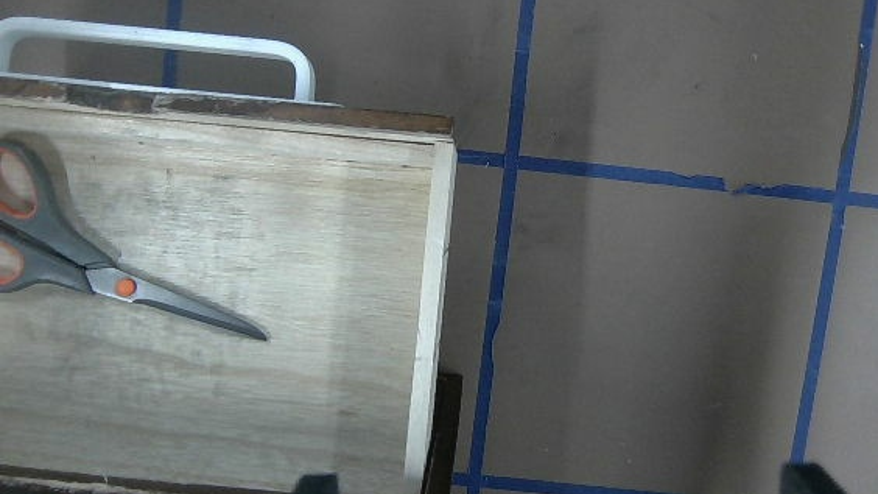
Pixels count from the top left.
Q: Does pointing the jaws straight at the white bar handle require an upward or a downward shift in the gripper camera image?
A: up
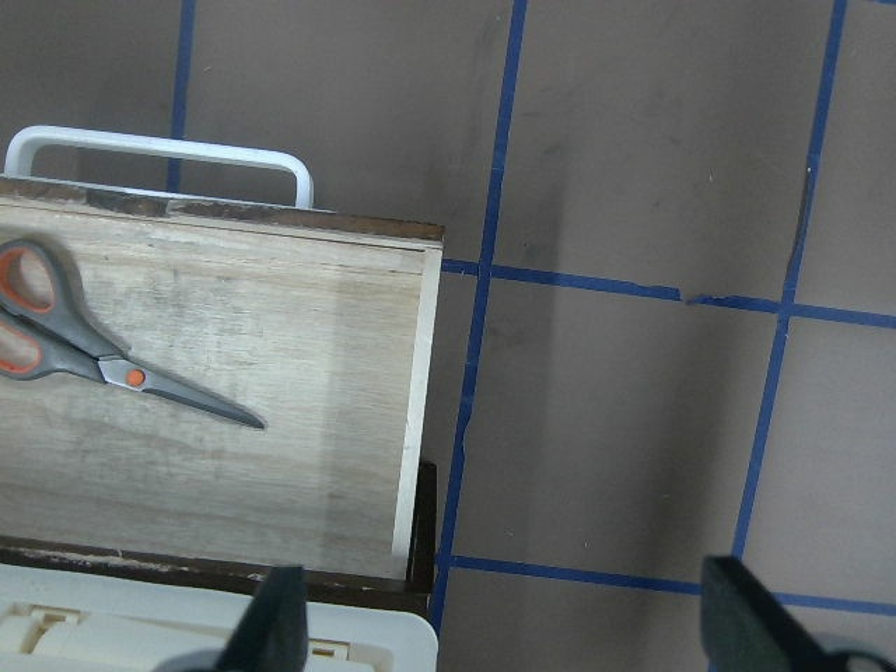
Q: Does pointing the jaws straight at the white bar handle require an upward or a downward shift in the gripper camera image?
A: up
